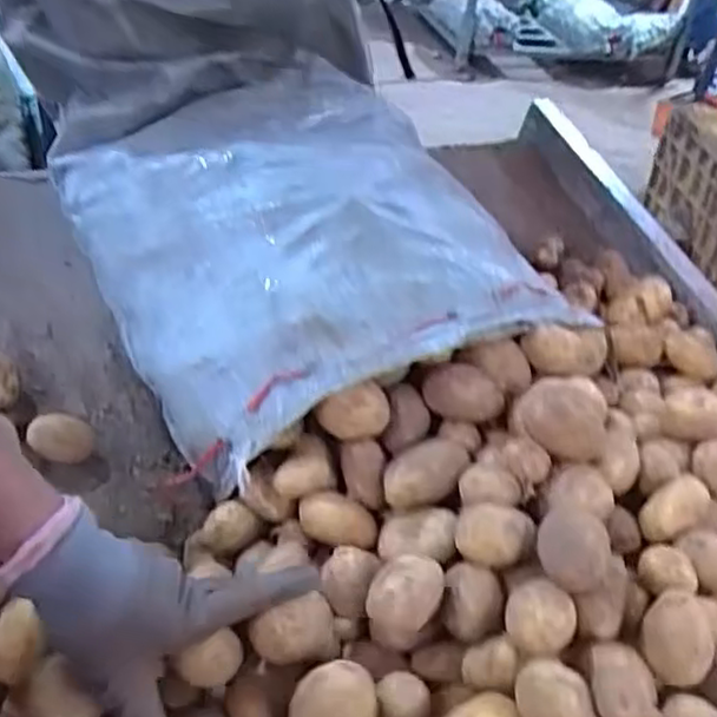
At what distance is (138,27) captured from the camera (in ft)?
2.28

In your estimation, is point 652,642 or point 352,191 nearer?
point 652,642

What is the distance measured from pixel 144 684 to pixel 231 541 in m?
0.15

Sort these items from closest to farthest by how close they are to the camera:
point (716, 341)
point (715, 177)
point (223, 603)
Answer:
point (223, 603), point (716, 341), point (715, 177)

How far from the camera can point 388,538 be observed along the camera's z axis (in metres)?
0.55

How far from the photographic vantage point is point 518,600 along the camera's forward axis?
0.47 meters

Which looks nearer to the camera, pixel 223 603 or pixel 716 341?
pixel 223 603

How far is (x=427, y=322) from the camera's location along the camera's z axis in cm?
57.5

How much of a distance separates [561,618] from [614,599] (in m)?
0.04

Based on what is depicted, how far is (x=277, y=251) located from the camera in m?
0.62

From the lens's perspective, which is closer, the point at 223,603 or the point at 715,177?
the point at 223,603

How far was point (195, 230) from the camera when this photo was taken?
2.099ft

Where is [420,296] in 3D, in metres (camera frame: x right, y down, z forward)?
(0.044, -0.044, 0.588)

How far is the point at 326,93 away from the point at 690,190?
1.813 ft

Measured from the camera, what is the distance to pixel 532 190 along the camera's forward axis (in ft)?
3.29

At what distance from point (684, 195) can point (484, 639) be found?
80.1 cm

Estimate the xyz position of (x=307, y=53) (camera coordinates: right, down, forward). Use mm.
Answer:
(-48, -285, 774)

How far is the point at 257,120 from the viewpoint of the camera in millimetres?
735

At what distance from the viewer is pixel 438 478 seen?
54.3cm

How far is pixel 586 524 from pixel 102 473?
1.166ft

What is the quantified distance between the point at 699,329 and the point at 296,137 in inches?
16.72

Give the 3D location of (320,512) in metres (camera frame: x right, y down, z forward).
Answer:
(-0.025, 0.102, 0.546)

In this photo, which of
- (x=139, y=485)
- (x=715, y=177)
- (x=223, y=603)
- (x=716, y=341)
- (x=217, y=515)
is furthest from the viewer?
(x=715, y=177)
